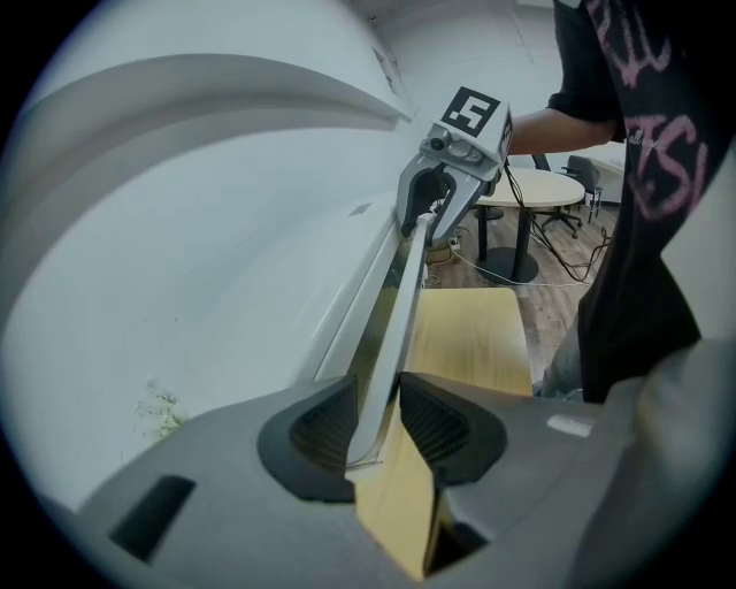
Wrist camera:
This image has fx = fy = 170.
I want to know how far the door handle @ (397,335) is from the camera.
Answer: The range from the camera to the door handle @ (397,335) is 12.9cm.
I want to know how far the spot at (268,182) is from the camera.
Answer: The range from the camera to the spot at (268,182) is 41.8cm.
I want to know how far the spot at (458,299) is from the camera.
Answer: The range from the camera to the spot at (458,299) is 41.2cm.
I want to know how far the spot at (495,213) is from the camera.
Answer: The range from the camera to the spot at (495,213) is 195.4cm.
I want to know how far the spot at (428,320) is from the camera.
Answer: The range from the camera to the spot at (428,320) is 40.3cm.
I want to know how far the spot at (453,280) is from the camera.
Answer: The range from the camera to the spot at (453,280) is 145.0cm.
